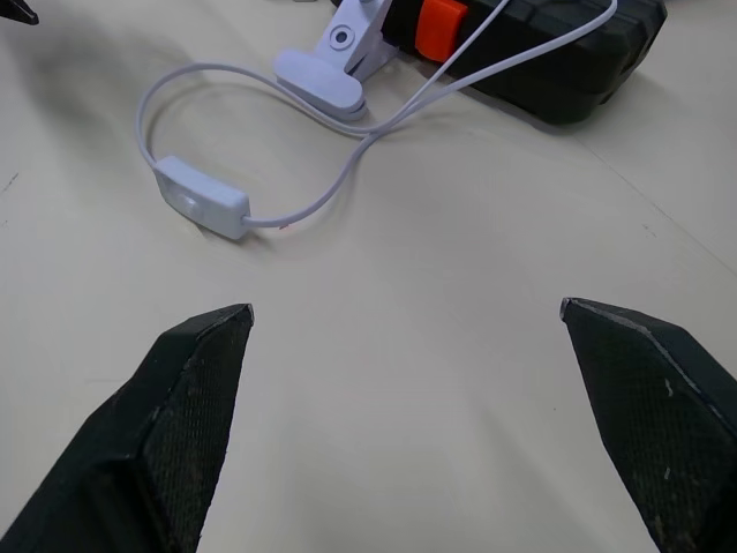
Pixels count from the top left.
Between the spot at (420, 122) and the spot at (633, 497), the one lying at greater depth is the spot at (420, 122).
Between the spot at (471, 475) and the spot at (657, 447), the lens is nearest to the spot at (657, 447).
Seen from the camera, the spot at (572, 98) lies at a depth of 31.1 centimeters.
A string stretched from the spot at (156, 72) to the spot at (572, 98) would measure 28.9 centimeters.
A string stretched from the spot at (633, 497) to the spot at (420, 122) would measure 28.3 centimeters.
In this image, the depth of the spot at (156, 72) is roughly 31.5 centimeters.
